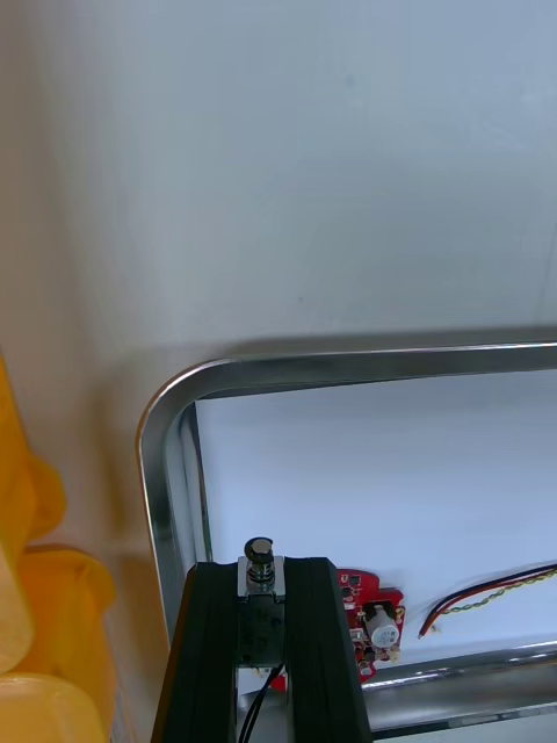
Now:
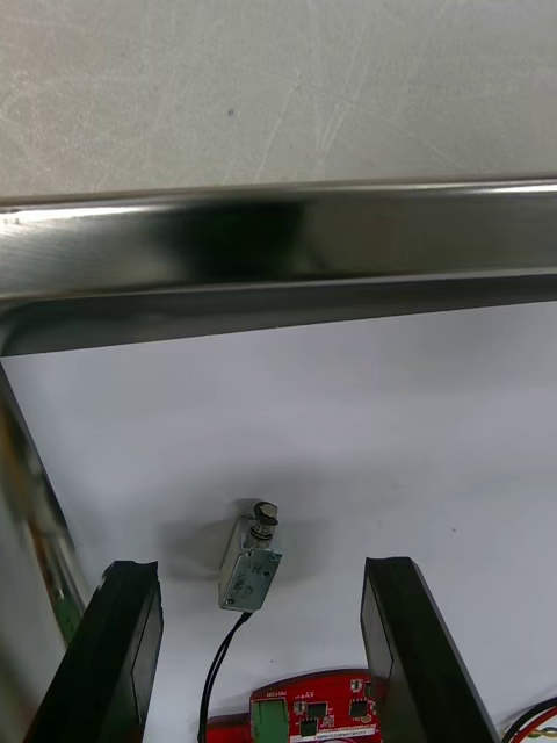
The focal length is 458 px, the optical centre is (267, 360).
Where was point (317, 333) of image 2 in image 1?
[332, 390]
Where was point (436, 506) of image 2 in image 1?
[388, 474]
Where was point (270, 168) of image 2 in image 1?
[315, 322]
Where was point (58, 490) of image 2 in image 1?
[204, 462]
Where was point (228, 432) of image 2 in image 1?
[287, 434]
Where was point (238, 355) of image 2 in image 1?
[296, 399]
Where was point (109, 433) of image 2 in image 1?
[233, 434]
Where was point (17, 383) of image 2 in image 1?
[197, 411]
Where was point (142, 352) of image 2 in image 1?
[253, 398]
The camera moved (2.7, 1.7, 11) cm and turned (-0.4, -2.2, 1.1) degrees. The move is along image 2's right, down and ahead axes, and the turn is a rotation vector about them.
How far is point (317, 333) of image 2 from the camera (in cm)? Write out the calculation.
Same point in image 1: (332, 390)
Lens distortion: small
Without the rotation = (332, 390) rotated by (0.4, 2.2, -1.1) degrees = (351, 386)
Shift in y = 386 − 333 = 53 px
Pixels from centre = 386 − 360 = 26 px
Depth = (focal length × move down − pixels from centre × move ahead) / shift = (458 × 1.7 − 26 × 11) / 53 = (778.6 − 286) / 53 = 492.6 / 53 = 9.3 cm
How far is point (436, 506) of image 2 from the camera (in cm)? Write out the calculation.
Same point in image 1: (388, 474)
Lens distortion: small
Without the rotation = (388, 474) rotated by (0.4, 2.2, -1.1) degrees = (409, 469)
Shift in y = 469 − 506 = -37 px
Pixels from centre = 469 − 360 = 109 px
Depth = (focal length × move down − pixels from centre × move ahead) / shift = (458 × 1.7 − 109 × 11) / (-37) = (778.6 − 1199) / (-37) = -420.4 / (-37) = 11.4 cm
